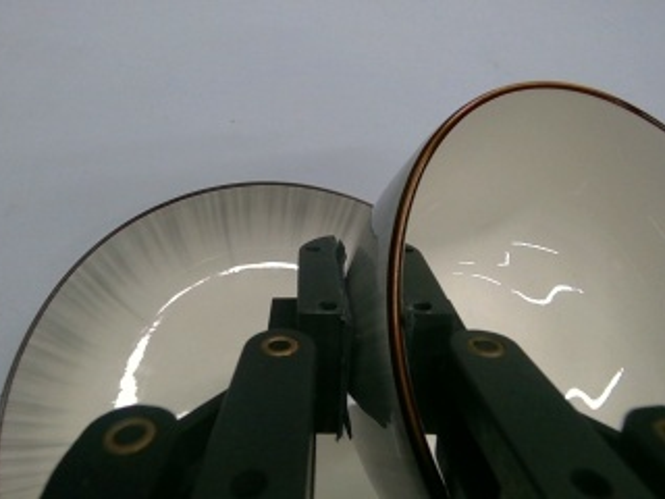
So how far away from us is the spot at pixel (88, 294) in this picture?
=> 15.4 centimeters
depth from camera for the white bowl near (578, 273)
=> 11.0 centimeters
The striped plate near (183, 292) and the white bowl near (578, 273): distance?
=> 13.9 centimeters
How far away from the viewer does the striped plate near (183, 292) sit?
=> 18.1 centimeters
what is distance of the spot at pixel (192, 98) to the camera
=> 24.8 centimeters
